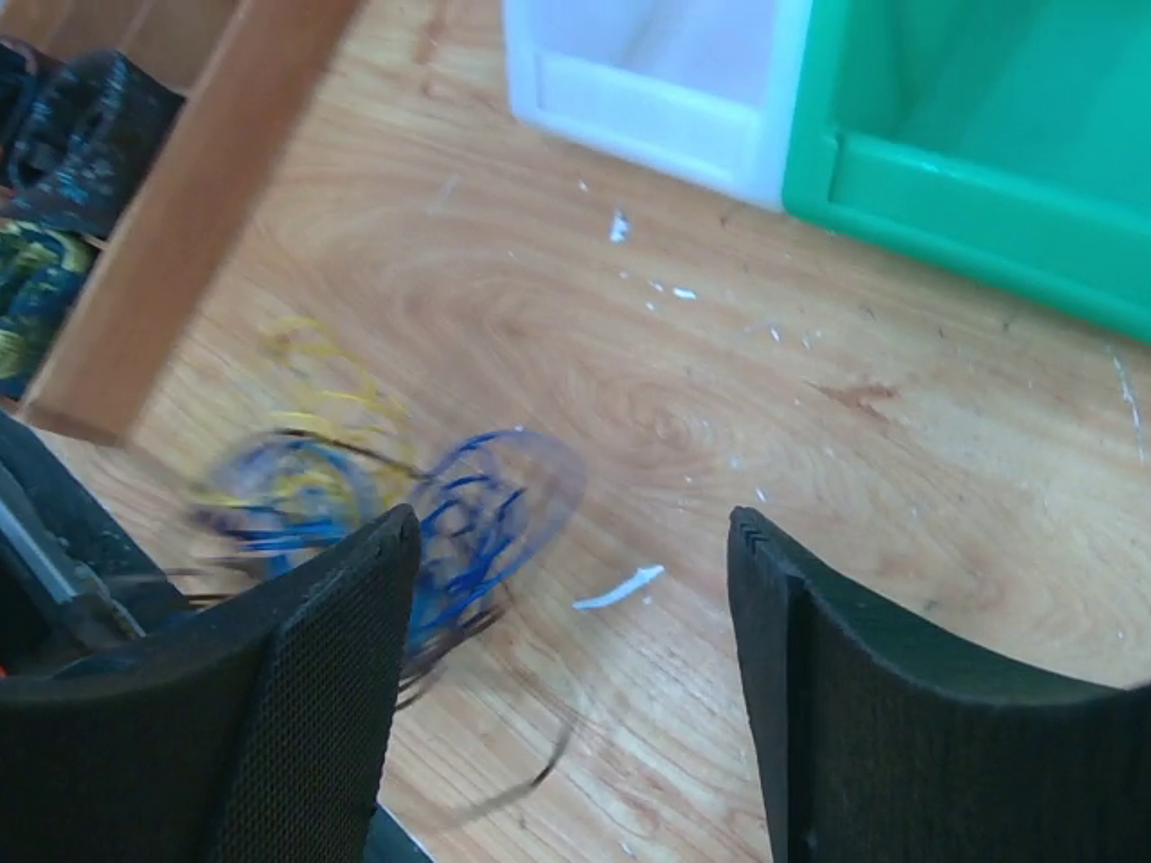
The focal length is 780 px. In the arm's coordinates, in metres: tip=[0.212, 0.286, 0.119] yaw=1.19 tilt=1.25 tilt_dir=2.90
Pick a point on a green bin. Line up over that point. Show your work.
Green bin: at (1087, 148)
Spot straight below the gripper: (726, 599)
Gap right in the image ≈ 0.121 m
Gap up in the image ≈ 0.127 m
Image right, in the arm's axes = (cos(yaw), sin(yaw)) = (cos(1.19), sin(1.19)) = (0.372, 0.928)
Image up, in the arm's axes = (-sin(yaw), cos(yaw)) = (-0.928, 0.372)
Move = gap right × image right + gap up × image up = 0.121 × (0.372, 0.928) + 0.127 × (-0.928, 0.372) = (-0.073, 0.160) m
Target = tip + move = (0.212, 0.286) + (-0.073, 0.160) = (0.139, 0.446) m
Length of the move = √((-0.073)² + 0.160²) = 0.176 m
Lined up already (within 0.02 m)? 0.176 ≥ 0.02, so no
